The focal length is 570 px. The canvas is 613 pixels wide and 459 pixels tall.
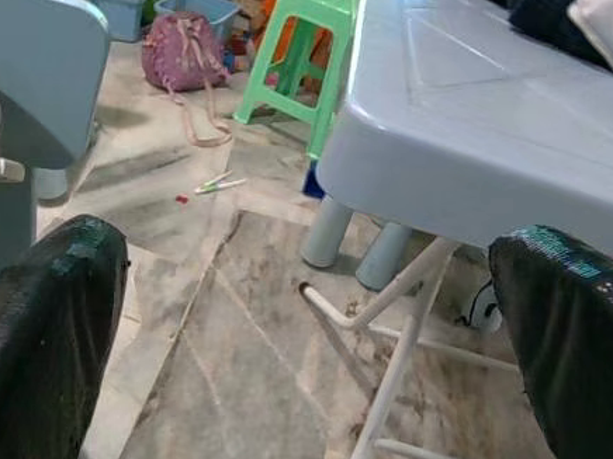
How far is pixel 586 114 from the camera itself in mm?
318

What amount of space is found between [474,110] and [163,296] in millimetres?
932

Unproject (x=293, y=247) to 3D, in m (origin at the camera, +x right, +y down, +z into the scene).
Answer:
(-0.033, 0.042, 1.335)

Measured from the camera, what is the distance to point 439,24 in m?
0.382

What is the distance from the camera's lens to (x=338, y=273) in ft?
4.289

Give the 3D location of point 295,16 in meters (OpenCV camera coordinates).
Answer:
(-0.030, -0.586, 1.548)

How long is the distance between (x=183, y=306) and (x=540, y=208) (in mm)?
949

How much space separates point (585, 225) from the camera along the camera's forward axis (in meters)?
0.230

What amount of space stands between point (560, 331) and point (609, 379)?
0.011 metres

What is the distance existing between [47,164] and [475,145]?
0.488 meters

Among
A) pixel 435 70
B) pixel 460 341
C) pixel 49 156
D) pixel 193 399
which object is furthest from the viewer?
pixel 460 341

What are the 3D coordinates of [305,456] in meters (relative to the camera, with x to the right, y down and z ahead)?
(-0.002, 0.368, 0.943)

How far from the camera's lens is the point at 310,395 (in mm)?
1032

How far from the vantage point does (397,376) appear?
821 millimetres

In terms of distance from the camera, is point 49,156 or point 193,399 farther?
point 193,399

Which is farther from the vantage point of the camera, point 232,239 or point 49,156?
point 232,239

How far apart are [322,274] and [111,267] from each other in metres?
1.203

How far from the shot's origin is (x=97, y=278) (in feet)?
0.275

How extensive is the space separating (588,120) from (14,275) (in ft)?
1.026

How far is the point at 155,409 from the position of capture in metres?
0.928

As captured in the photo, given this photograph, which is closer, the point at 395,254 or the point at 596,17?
the point at 596,17

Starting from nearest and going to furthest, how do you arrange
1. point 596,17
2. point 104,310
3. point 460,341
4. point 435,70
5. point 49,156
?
point 104,310 < point 435,70 < point 596,17 < point 49,156 < point 460,341

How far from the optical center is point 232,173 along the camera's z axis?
1.504 metres
